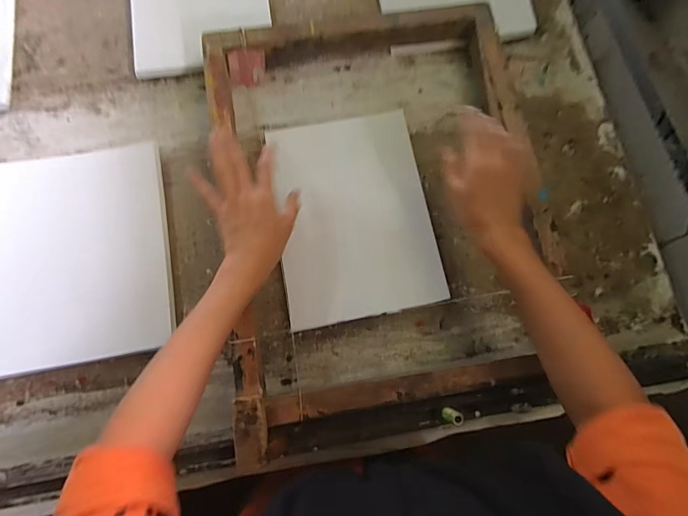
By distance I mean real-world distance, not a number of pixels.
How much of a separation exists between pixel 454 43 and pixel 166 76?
42.3cm

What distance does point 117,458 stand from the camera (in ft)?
0.928

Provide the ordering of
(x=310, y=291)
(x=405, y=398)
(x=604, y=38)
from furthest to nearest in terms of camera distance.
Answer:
(x=604, y=38) → (x=310, y=291) → (x=405, y=398)

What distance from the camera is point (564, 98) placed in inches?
22.75

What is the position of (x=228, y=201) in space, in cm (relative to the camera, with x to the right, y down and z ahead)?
(-12.7, -6.2, 43.3)

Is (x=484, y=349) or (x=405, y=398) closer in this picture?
(x=405, y=398)

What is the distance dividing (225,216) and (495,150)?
304 mm

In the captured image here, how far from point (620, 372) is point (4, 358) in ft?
2.145

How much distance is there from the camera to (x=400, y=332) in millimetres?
500

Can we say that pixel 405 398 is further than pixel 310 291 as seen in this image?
No

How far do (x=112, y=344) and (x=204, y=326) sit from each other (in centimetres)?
20.3

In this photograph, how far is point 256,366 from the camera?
438 millimetres

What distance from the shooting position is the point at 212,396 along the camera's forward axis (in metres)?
0.475

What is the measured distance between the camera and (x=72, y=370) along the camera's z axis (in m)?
0.475

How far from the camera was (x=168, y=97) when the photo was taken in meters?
0.566

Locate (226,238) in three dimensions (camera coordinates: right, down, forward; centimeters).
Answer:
(-12.6, -2.1, 42.5)

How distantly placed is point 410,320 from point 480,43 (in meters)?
0.389

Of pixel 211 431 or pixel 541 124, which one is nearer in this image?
pixel 211 431

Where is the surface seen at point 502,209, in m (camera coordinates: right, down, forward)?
(0.168, -0.051, 0.425)

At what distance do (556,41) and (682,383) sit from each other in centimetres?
50.4

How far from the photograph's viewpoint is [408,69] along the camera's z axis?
1.910 ft

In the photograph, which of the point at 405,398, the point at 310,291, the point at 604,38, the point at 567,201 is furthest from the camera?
the point at 604,38

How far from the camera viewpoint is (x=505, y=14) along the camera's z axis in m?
0.604
